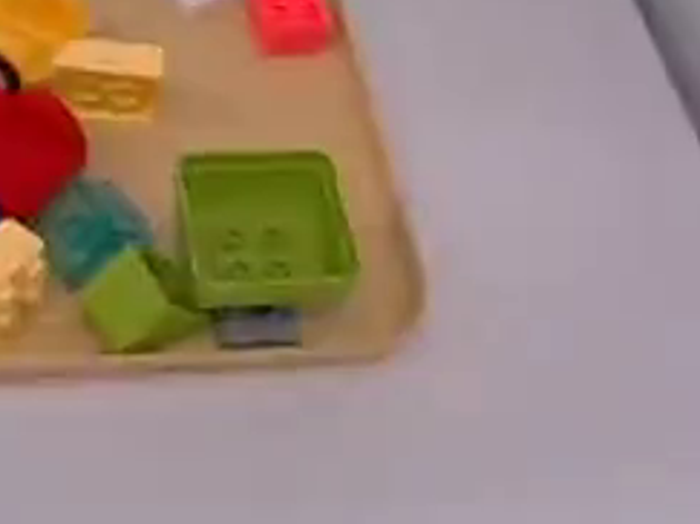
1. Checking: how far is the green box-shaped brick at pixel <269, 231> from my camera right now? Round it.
44 centimeters.
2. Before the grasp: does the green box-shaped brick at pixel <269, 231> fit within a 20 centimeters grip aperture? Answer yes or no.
Yes.
